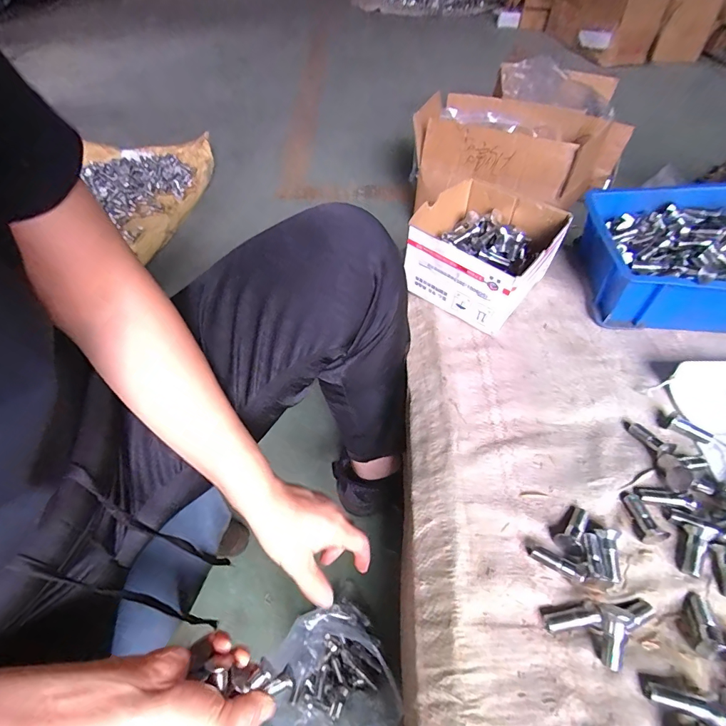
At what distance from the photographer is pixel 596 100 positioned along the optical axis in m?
1.029

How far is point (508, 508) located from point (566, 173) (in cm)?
85.6

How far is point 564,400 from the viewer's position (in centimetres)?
39.8

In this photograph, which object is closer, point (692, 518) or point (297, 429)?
point (692, 518)

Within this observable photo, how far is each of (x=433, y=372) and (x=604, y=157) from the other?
0.993 metres

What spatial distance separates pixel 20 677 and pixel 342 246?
35.0cm

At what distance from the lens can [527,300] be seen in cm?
49.3

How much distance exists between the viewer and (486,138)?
2.985 ft

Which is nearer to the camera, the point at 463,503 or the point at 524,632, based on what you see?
the point at 524,632

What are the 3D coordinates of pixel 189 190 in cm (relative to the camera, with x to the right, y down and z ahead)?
(-54.0, -53.7, 124.8)

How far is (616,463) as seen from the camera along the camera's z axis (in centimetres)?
35.2

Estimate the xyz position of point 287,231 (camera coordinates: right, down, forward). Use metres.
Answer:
(-0.063, -0.111, 0.339)

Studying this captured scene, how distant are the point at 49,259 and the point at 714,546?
493 mm

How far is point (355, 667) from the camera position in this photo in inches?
18.53

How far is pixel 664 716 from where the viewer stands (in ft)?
0.804

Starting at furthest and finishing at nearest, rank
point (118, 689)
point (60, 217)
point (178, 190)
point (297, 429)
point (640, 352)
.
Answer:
point (178, 190) > point (297, 429) > point (640, 352) > point (118, 689) > point (60, 217)

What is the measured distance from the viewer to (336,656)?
479mm

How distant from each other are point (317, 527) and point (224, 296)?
0.702 feet

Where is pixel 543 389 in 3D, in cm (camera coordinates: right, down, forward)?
(18.2, 2.6, 40.5)

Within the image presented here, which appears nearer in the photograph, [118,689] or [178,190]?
[118,689]

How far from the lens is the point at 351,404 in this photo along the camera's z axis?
0.428m

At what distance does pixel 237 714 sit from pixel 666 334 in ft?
1.766

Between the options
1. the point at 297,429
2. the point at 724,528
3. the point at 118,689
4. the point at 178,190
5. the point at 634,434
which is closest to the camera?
the point at 118,689
